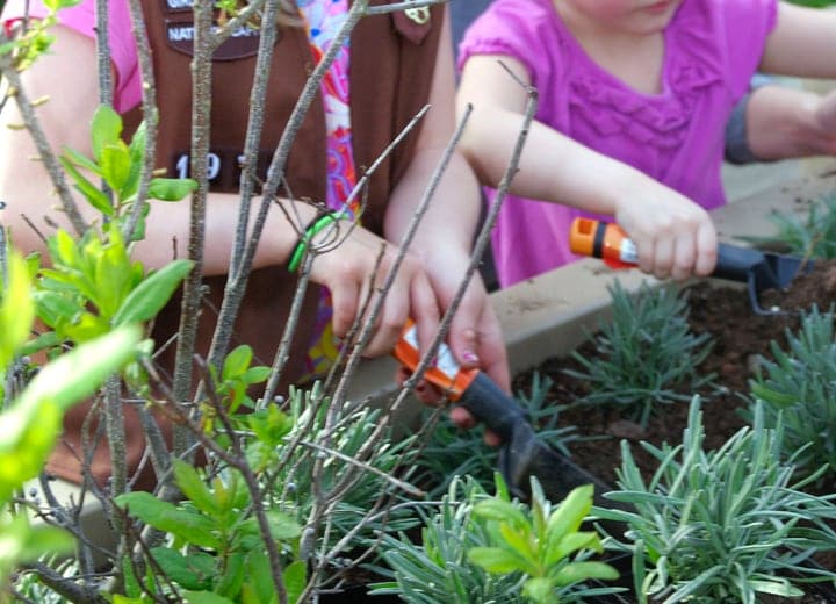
The distance of the lavender plant at (802, 392) from the orange handled garden trowel at (725, 267) is about 0.280 m.
The picture puts the orange handled garden trowel at (725, 267) at a depth of 1.317 m.
The distance from the camera to the lavender plant at (802, 392) is 1.050 m.
